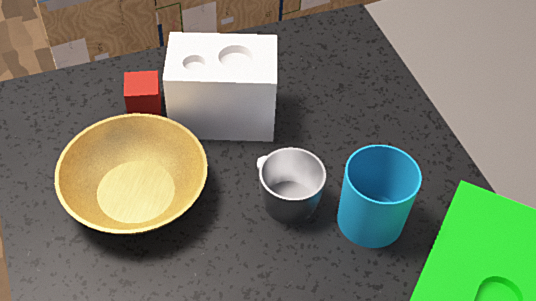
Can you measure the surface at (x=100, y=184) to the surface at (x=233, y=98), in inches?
5.6
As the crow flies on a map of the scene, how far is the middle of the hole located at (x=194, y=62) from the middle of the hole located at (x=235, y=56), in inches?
1.5
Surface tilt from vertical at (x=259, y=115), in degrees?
0
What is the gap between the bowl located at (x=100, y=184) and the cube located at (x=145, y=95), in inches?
1.1
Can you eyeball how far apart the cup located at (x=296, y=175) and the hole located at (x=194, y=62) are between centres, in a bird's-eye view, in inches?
5.1
